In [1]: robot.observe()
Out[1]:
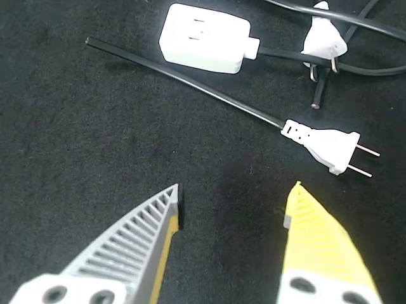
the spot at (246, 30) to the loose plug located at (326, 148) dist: 7.9 centimetres.
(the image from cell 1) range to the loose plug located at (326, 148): 15.7 centimetres.
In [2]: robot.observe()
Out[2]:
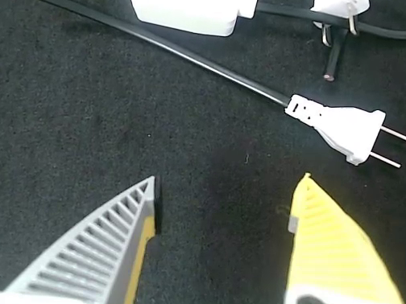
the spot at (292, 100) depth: 16.5 centimetres.
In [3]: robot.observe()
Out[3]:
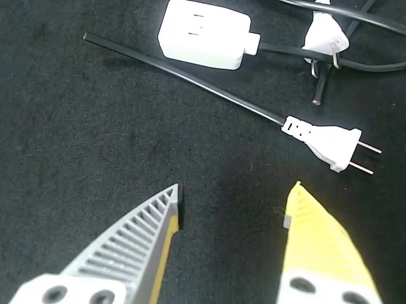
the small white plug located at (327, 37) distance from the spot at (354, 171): 7.7 centimetres.
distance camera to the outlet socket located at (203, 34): 16.2 centimetres.
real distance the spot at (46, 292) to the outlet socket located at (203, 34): 14.1 centimetres.
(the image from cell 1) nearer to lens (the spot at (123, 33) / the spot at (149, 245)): The spot at (149, 245).
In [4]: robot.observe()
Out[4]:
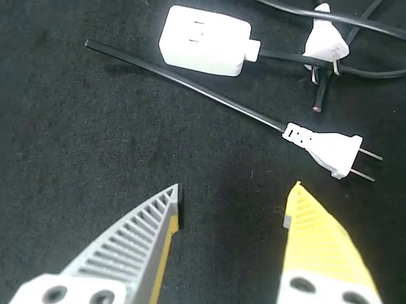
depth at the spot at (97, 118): 17.9 centimetres.
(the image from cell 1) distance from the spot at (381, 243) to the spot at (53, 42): 23.3 centimetres.
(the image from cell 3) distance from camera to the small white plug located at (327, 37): 16.2 centimetres.
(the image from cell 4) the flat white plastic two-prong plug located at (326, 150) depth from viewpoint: 15.5 centimetres.
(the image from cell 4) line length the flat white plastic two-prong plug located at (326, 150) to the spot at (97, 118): 13.5 centimetres.
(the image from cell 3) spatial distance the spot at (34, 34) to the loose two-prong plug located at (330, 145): 19.6 centimetres.
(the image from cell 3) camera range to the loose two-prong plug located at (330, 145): 15.5 centimetres.
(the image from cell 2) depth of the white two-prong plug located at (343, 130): 16.1 centimetres.
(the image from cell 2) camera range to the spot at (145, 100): 17.4 centimetres.
